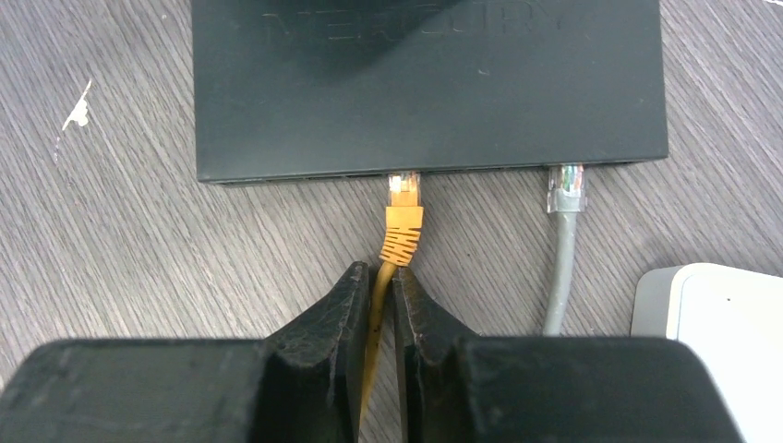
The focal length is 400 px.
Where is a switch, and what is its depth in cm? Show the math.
Location: (426, 83)
Edge pixels: (194, 92), (663, 80)
Apparent span = sqrt((663 - 194)^2 + (92 - 80)^2) = 469 px
Physical span ≈ 16.0 cm
Distance = focal length * physical span / apparent span = 400 * 16.0 / 469 = 13.6 cm
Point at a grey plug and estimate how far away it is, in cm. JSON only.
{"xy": [566, 189], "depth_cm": 14.9}
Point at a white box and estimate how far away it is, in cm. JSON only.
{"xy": [721, 323], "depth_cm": 12.6}
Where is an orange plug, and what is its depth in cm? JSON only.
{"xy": [405, 208], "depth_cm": 13.8}
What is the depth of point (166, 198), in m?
0.157
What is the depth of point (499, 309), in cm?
15.0
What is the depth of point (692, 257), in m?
0.151
